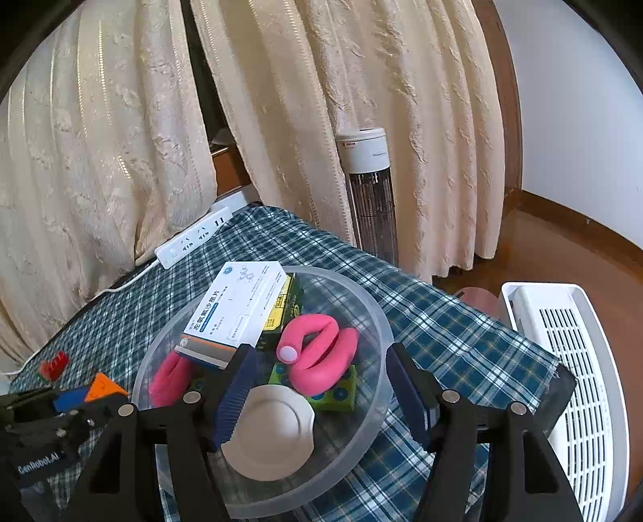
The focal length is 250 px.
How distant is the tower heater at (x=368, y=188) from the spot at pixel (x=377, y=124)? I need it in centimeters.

28.3 centimeters

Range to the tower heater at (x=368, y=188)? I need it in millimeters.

564 millimeters

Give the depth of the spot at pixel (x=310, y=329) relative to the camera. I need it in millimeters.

180 millimeters

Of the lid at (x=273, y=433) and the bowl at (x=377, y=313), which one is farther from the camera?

the bowl

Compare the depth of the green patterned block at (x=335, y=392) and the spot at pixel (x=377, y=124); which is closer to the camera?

the green patterned block at (x=335, y=392)

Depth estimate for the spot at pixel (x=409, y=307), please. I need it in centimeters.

20.6 centimeters

